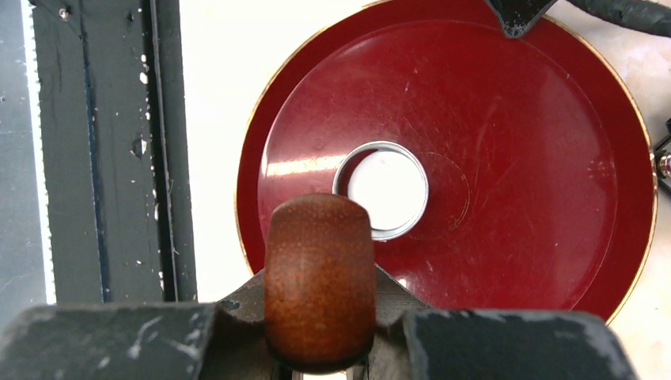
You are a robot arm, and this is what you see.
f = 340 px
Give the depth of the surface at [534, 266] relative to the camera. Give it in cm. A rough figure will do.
26 cm
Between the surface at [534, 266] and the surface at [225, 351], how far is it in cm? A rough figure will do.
29 cm
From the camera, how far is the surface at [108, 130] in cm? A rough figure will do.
32 cm
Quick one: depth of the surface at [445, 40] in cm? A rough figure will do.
27 cm
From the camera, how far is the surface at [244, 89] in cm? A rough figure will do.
30 cm
